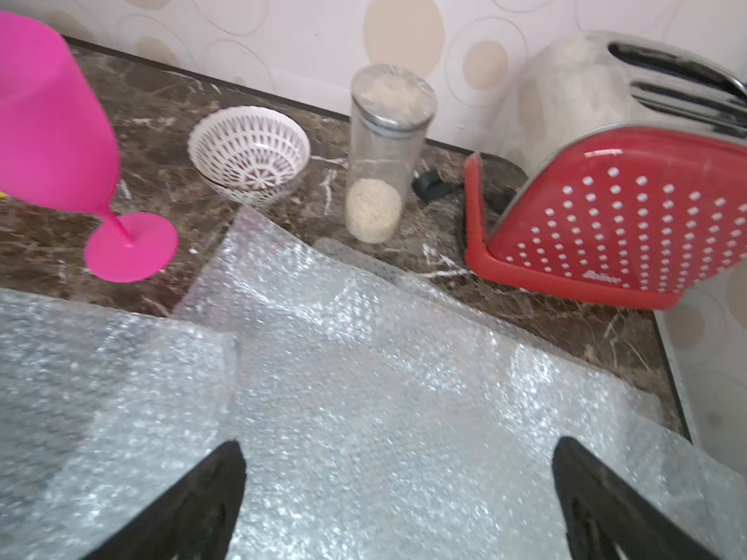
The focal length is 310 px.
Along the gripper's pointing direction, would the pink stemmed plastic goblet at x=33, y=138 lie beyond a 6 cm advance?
Yep
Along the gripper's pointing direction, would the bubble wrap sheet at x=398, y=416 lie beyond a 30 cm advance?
Nope
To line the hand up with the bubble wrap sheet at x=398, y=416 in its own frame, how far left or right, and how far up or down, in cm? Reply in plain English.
The sideways and vertical offset from the gripper's axis to the bubble wrap sheet at x=398, y=416 is 0.1 cm to the left and 12.2 cm down.
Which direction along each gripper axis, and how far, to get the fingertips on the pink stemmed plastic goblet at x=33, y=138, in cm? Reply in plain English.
The TCP reaches the pink stemmed plastic goblet at x=33, y=138 after a tool-frame translation of 20.1 cm to the left, 7.5 cm up and 12.1 cm forward.
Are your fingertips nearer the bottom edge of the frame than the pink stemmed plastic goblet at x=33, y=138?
Yep.
